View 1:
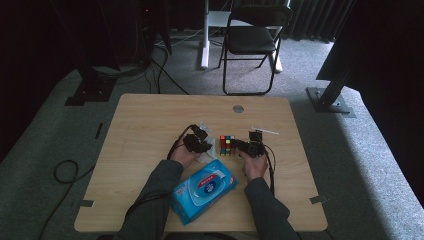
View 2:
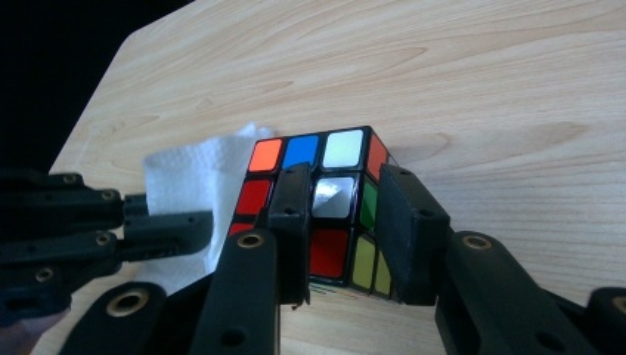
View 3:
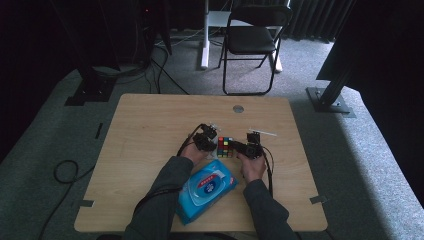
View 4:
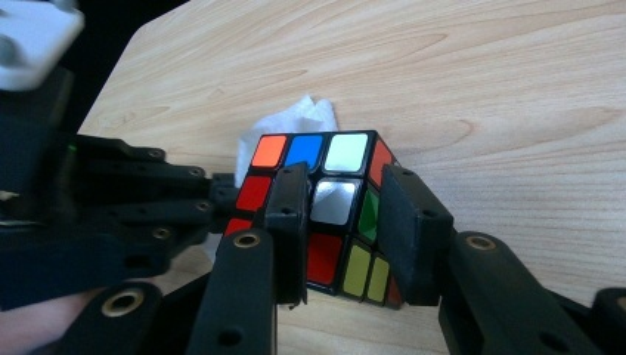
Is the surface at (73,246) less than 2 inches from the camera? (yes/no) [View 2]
No
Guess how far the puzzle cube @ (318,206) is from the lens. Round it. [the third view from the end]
About 4 inches
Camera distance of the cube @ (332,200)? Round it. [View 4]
About 4 inches
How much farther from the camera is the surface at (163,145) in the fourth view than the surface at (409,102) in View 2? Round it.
5 inches
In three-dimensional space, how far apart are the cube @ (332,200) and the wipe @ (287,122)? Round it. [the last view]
About 5 inches
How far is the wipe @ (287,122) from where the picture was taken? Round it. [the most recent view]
About 9 inches
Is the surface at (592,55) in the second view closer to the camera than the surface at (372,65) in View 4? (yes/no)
Yes
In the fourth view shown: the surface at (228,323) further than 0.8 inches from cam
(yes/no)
Yes
